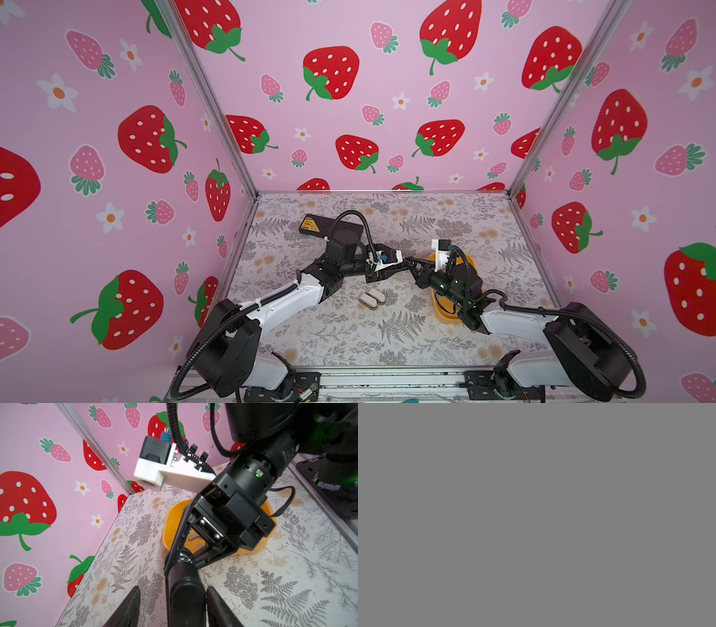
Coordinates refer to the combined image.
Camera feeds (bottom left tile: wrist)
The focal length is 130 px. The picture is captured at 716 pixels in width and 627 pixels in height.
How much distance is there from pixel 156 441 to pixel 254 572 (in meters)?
0.280

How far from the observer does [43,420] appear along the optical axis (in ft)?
1.520

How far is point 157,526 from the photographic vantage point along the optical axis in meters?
0.468

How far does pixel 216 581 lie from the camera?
10.66 inches

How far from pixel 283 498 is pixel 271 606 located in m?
0.248

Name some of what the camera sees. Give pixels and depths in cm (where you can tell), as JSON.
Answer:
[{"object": "yellow tray", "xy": [172, 519]}, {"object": "stapler", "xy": [183, 581], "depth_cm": 8.9}, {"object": "staples", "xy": [193, 536]}]

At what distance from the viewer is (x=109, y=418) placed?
536mm

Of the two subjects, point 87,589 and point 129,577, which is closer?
point 129,577

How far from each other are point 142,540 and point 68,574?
0.960 feet

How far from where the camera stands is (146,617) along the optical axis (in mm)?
286

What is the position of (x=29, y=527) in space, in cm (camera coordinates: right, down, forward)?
(-45.1, 1.8, 38.9)

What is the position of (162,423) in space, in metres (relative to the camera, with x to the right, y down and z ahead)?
(-0.050, -0.377, 0.519)

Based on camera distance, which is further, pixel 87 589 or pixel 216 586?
pixel 87 589

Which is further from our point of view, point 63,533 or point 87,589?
point 63,533

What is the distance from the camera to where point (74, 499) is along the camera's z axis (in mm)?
517

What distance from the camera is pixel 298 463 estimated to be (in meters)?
0.354

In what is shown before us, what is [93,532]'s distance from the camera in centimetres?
56.4

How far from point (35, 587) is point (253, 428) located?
622 millimetres
